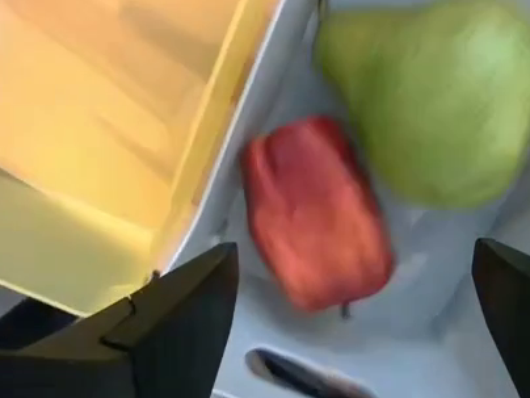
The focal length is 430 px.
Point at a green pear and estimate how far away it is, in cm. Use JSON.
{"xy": [437, 70], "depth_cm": 13.9}
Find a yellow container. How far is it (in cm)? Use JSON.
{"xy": [81, 55], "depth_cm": 19.9}
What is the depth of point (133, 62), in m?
0.20
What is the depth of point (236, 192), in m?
0.21
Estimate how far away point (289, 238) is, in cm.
16.0
